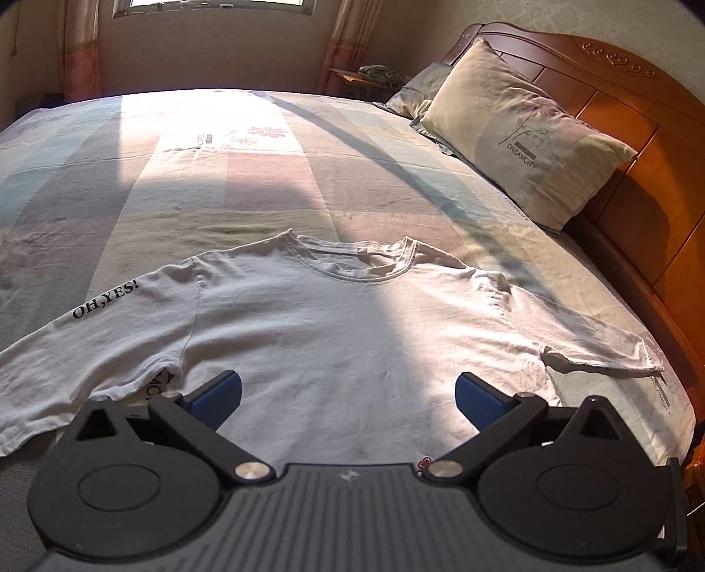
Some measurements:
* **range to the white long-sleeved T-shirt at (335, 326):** 0.37 m
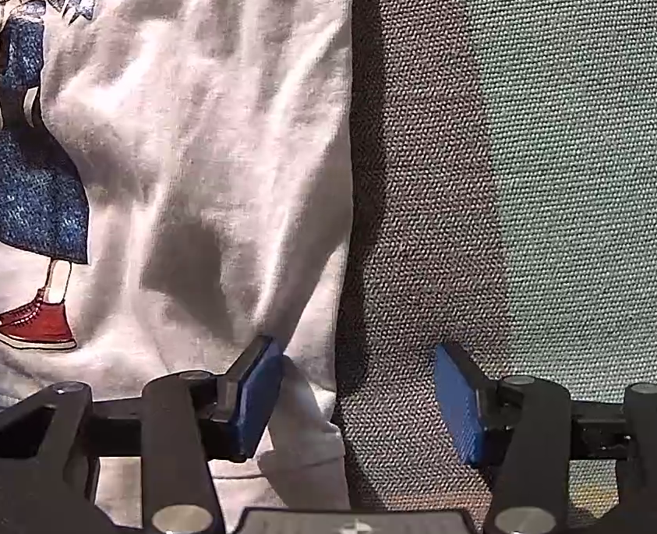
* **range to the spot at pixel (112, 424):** 0.09 m
